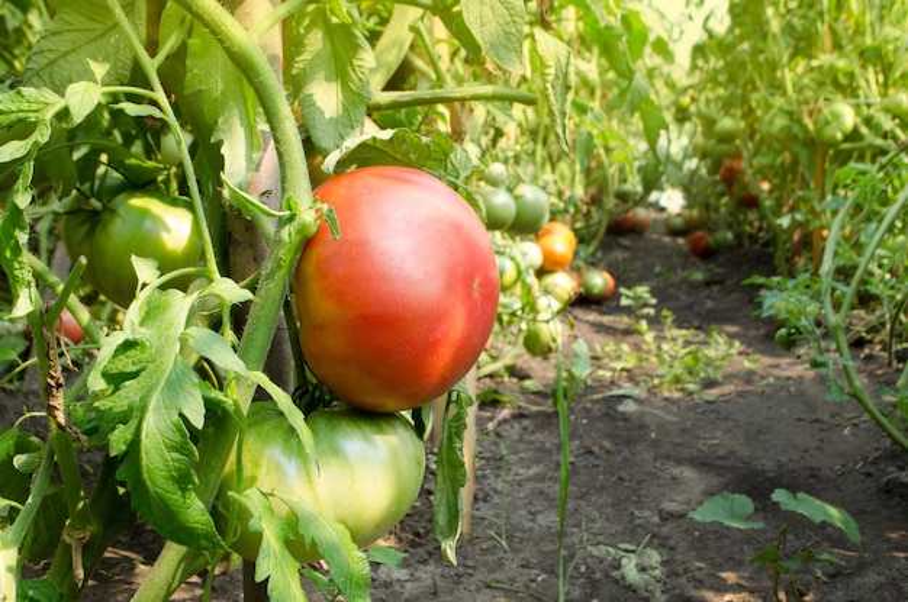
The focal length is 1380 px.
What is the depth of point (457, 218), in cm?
56.8
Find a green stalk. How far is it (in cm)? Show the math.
Position in the image: (448, 96)
Opposite edges: (369, 102), (534, 95)
Apparent span = sqrt((534 - 369)**2 + (102 - 95)**2) = 165 px
True span ~ 8.0 cm
Distance = focal length * true span / apparent span = 1380 * 8.0 / 165 = 66.9 cm
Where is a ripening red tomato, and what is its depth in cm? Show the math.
Position in the image: (395, 287)
Opposite edges: (386, 409), (403, 168)
Apparent span = sqrt((403 - 386)**2 + (409 - 168)**2) = 242 px
True span ~ 9.6 cm
Distance = focal length * true span / apparent span = 1380 * 9.6 / 242 = 54.7 cm
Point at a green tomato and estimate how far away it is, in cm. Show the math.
Position in the image: (338, 483)
Opposite edges: (218, 495), (424, 457)
Apparent span = sqrt((424 - 218)**2 + (495 - 457)**2) = 209 px
True span ~ 8.5 cm
Distance = focal length * true span / apparent span = 1380 * 8.5 / 209 = 56.1 cm
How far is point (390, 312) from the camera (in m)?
0.54
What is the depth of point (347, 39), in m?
0.61
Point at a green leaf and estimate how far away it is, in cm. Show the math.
Position in the image: (155, 415)
Opposite edges: (144, 293), (179, 543)
Apparent span = sqrt((179 - 144)**2 + (543 - 293)**2) = 252 px
True span ~ 8.8 cm
Distance = focal length * true span / apparent span = 1380 * 8.8 / 252 = 48.2 cm
